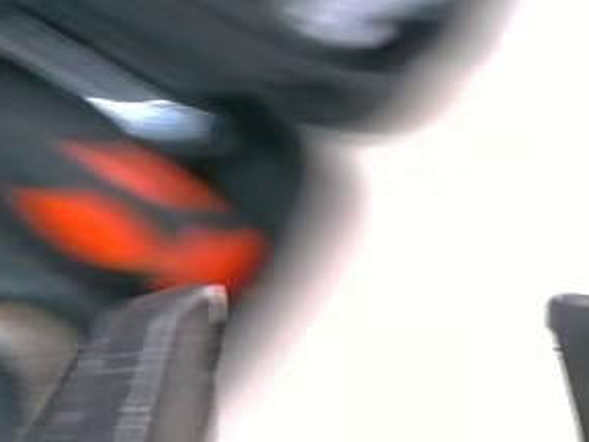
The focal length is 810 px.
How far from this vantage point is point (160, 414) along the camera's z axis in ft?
0.234

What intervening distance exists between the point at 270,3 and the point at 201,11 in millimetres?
19

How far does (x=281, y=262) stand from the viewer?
0.188 metres

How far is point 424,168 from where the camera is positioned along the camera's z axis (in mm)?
204

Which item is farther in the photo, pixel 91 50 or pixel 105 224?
pixel 91 50

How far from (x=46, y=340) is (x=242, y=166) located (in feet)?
0.206

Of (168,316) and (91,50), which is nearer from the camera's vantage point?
(168,316)

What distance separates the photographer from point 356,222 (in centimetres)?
19.5

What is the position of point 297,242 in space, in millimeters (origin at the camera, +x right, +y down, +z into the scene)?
(1, 5, 191)

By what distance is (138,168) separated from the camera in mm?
196

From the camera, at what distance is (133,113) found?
20.8 centimetres

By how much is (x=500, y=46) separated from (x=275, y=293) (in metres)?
0.098

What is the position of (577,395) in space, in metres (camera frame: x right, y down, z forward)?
(0.036, 0.022, 0.099)

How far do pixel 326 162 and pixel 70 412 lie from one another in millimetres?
138

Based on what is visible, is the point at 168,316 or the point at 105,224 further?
the point at 105,224

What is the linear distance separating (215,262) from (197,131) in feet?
0.132

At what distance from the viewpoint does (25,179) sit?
19.1 cm

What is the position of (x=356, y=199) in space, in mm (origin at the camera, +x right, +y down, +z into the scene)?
(15, -5, 198)

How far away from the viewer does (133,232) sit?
7.32 inches

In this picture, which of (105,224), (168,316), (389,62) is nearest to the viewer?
(168,316)

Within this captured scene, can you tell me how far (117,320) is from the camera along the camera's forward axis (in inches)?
3.47

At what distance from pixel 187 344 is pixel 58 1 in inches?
6.34

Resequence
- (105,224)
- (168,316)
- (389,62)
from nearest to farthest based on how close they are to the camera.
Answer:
(168,316), (105,224), (389,62)
